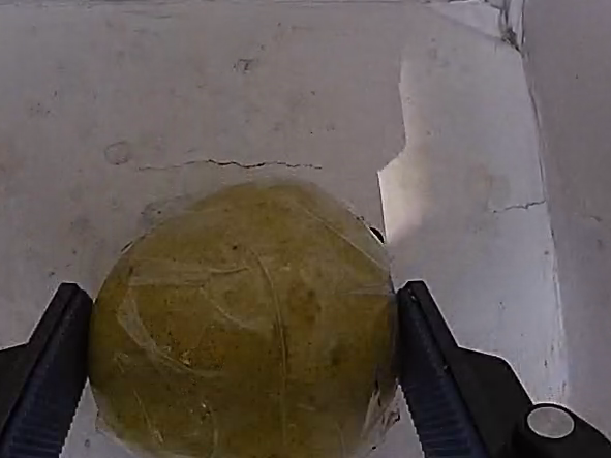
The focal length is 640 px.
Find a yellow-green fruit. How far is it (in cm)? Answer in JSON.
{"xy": [242, 329], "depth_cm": 9.8}
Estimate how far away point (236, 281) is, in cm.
10.2
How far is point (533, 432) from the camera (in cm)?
7.2
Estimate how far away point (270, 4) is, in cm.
15.8
